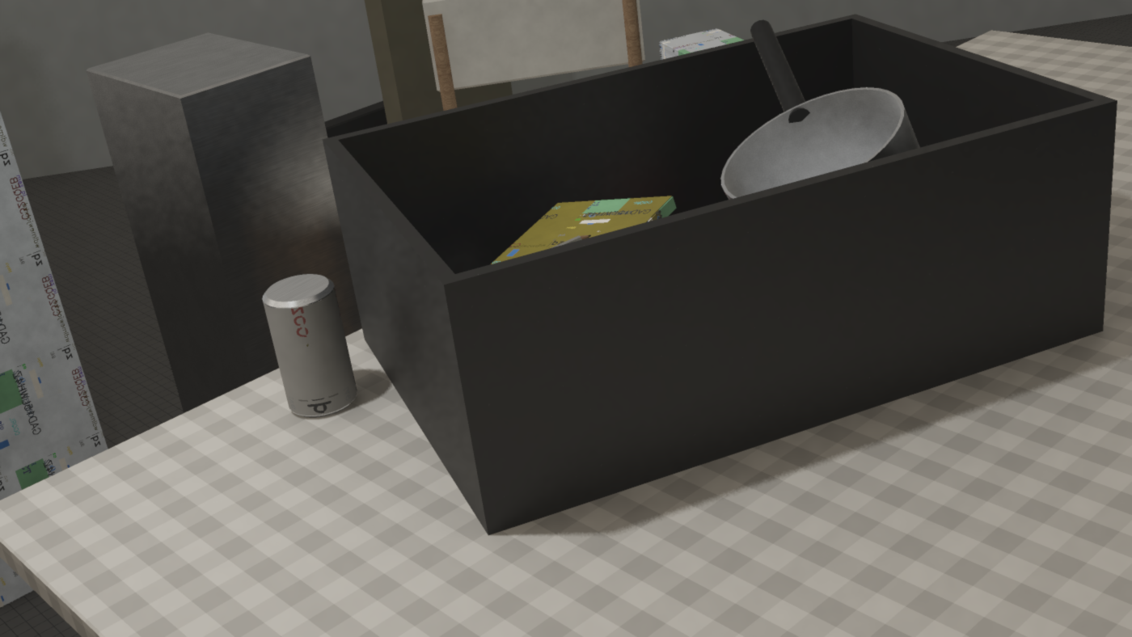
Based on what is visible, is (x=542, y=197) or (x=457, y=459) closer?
(x=457, y=459)

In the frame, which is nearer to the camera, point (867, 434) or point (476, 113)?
point (867, 434)

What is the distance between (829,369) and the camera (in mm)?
1136

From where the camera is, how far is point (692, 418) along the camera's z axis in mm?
1101

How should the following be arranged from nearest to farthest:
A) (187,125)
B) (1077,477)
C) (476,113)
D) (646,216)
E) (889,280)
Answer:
(1077,477) → (889,280) → (646,216) → (476,113) → (187,125)

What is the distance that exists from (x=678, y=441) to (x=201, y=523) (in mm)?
404

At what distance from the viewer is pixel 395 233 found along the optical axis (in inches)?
42.89

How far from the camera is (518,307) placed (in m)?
1.002

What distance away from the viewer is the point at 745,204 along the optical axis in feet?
3.421

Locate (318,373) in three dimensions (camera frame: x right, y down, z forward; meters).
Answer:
(-0.228, 0.051, 1.249)

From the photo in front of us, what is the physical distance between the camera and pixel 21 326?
234.3cm

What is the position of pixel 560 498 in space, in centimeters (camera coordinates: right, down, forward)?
(-0.4, 14.4, 108.2)

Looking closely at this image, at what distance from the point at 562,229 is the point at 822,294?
27.5 centimetres

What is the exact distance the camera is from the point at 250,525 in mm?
1123

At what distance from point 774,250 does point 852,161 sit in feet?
0.820

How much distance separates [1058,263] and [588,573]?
1.675 feet

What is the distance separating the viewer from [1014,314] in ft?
3.908

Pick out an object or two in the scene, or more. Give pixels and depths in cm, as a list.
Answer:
- can (310, 345): 123.6 cm
